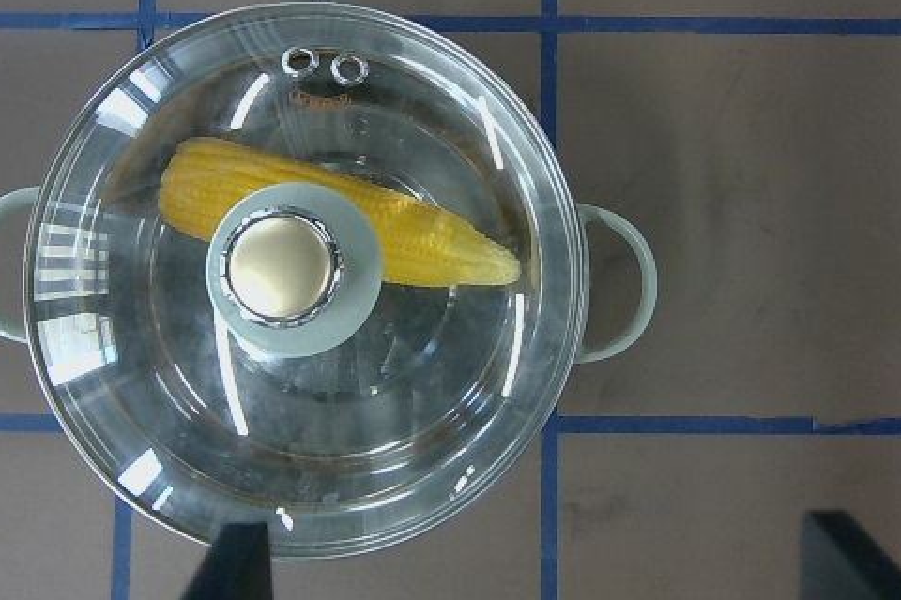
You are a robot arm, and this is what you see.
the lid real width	242 mm.
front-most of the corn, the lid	The lid.
